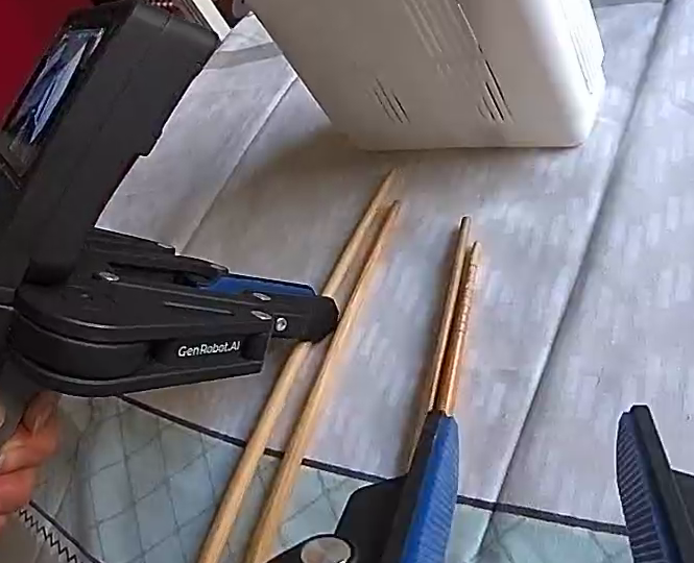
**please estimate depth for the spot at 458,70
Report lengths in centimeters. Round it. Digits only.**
25

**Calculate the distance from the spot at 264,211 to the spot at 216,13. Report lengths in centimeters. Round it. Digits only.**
78

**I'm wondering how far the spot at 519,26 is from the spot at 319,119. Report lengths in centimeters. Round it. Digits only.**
18

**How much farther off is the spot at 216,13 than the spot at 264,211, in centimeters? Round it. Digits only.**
64

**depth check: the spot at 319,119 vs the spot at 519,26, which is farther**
spot at 319,119

